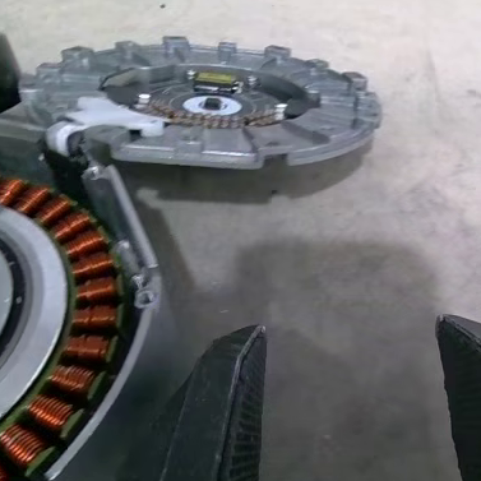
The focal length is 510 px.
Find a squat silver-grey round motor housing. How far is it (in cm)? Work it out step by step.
Location: (175, 101)
Opposite edges: (20, 89), (380, 115)
Size in the image = √((380 − 20)² + (115 − 89)²) = 361 px
Physical size ≈ 9.2 cm
Distance = focal length × physical size / size in the image = 510 × 9.2 / 361 = 13.0 cm
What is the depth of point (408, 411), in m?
0.105
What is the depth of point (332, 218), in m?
0.138
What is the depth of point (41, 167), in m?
0.110
